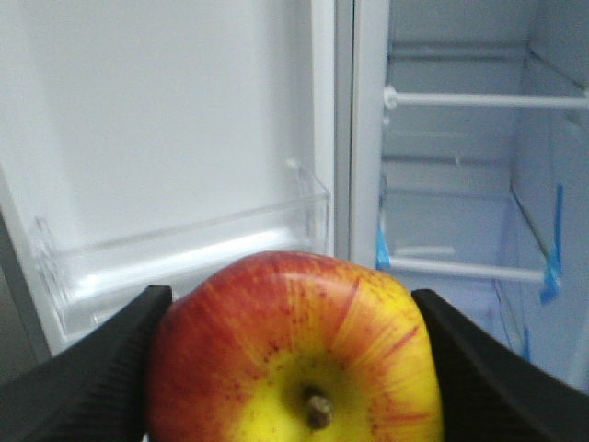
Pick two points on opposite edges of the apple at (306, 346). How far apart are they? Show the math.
Actual span ≈ 5.3 cm
Opposite edges: (152, 346), (429, 346)
Span in pixels = 429 - 152 = 277 px
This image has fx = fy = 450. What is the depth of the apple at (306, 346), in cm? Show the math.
Depth = focal length × actual span / span in pixels = 450 × 5.3 / 277 = 8.6 cm
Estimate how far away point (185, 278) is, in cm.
46.3
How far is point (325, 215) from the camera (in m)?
0.498
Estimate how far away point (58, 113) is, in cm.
40.4
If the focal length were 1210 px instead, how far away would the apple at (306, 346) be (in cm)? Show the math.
Depth = focal length × actual span / span in pixels = 1210 × 5.3 / 277 = 23.2 cm
